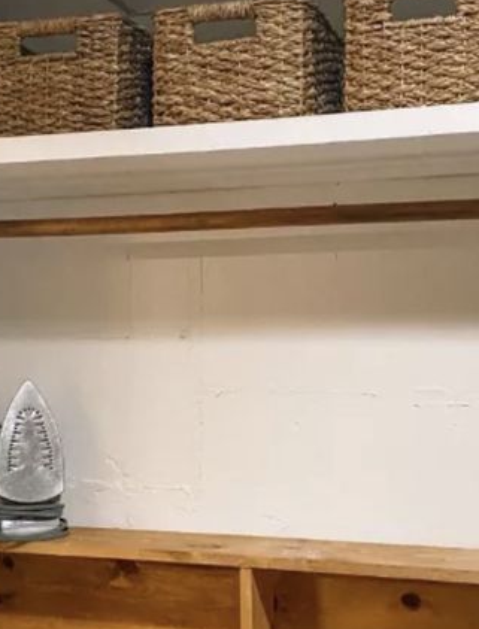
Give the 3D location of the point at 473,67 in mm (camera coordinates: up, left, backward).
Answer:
(283, -269, -1249)

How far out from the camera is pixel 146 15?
1673 millimetres

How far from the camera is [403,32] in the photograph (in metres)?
1.28

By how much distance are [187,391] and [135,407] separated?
0.31 ft

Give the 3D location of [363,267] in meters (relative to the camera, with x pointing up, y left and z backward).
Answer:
(0.07, -0.19, -1.63)

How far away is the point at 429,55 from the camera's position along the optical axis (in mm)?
1265

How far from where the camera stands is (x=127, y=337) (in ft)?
5.73

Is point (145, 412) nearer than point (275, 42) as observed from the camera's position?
No

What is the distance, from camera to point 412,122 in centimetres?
125

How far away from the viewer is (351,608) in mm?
1600

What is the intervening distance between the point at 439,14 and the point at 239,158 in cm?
43

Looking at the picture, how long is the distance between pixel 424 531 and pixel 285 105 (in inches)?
26.2

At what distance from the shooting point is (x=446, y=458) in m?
1.58

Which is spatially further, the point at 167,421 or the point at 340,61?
the point at 167,421

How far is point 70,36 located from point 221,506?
2.42ft

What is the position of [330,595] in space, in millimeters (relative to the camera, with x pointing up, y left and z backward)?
(-422, -136, -1611)

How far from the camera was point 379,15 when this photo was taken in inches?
51.0

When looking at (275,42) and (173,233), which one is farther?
(173,233)

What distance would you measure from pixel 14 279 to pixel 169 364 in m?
0.32

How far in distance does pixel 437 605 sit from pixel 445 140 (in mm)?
687

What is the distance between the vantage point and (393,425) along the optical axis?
160 cm
